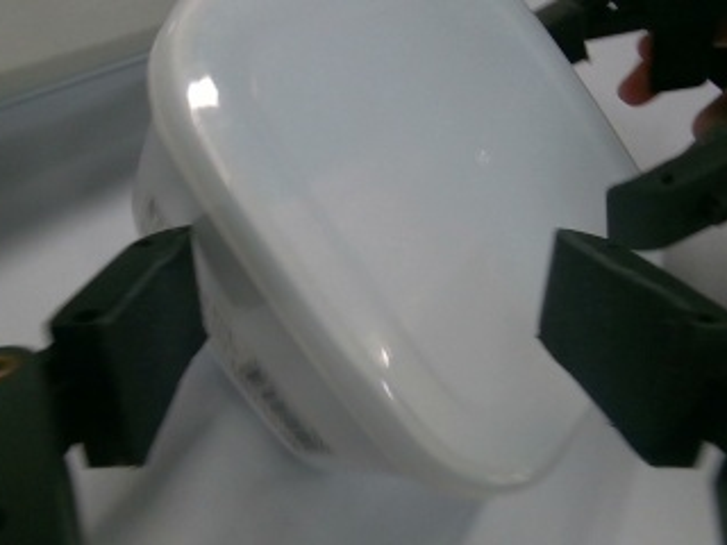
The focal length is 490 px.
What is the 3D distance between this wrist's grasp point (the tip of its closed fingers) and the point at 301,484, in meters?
0.063

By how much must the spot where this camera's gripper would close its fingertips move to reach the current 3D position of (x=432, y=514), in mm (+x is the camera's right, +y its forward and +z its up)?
(16, 32, -68)

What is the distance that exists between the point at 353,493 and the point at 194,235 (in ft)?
0.282

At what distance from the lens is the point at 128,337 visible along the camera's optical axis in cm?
7.2

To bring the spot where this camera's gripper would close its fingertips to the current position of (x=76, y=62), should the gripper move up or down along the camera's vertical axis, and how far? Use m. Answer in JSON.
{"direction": "up", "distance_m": 0.069}

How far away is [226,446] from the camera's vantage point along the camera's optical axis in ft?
0.422

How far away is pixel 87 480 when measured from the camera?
0.367 feet

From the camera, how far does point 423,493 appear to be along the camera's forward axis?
14.6cm

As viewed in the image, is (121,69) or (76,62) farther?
(121,69)

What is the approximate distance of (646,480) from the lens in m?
0.184

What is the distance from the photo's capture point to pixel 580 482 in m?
0.171

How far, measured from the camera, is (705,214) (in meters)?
0.122

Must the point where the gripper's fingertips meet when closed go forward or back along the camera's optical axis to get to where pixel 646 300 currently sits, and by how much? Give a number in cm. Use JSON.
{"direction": "back", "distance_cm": 3.1}

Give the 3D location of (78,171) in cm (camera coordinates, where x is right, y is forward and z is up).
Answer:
(-8.9, 14.8, 3.1)

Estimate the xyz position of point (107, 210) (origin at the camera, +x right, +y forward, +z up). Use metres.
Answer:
(-0.078, 0.146, 0.019)

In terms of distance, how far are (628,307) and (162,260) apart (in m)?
0.081

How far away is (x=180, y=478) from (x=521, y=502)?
105 mm

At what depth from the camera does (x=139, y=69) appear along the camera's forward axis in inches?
7.00

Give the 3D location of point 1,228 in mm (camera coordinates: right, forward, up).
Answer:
(-100, 131, 12)

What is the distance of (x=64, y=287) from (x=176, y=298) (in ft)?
0.204

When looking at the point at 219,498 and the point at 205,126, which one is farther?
the point at 219,498

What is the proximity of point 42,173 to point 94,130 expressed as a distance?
0.078 ft

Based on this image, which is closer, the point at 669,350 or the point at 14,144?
the point at 669,350

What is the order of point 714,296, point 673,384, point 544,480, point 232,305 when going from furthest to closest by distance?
point 714,296, point 544,480, point 232,305, point 673,384

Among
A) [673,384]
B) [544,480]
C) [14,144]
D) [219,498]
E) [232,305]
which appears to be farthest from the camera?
[544,480]

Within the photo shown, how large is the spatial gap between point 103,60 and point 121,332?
0.131m

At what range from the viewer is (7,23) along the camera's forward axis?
14.5 cm
